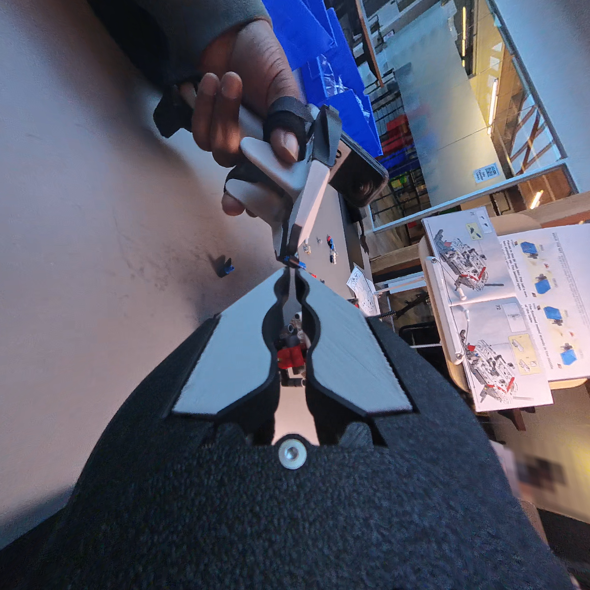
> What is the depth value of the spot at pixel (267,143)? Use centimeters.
16.6
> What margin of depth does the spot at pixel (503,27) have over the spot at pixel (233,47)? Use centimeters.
340.0
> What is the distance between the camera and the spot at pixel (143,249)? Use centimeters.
18.1
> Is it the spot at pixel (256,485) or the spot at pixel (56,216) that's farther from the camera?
spot at pixel (56,216)
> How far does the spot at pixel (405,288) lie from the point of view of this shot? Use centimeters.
294.8
